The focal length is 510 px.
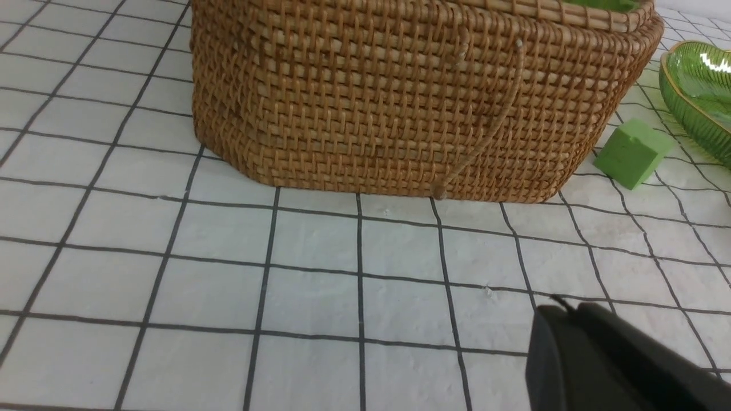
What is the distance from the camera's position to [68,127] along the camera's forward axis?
30.9cm

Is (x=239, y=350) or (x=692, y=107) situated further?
(x=692, y=107)

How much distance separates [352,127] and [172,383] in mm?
156

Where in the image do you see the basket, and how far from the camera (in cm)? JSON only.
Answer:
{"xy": [400, 103], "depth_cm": 28.0}

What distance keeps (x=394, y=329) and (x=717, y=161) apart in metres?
0.36

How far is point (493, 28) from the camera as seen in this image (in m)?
0.26

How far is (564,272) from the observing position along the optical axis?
0.31 m

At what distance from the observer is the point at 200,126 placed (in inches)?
12.37

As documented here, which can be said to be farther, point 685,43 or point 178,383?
point 685,43

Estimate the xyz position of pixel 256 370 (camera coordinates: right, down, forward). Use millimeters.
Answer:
(-49, 69, 225)

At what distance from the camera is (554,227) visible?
34.0 cm

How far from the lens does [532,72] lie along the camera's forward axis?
277 mm

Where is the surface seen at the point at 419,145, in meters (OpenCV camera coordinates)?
(0.029, -0.039, 0.300)

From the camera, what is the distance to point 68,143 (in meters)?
0.30

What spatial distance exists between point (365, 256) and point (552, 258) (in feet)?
0.39

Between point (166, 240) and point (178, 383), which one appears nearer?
point (178, 383)

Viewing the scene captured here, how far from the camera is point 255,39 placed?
252mm

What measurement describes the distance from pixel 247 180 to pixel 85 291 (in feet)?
0.35
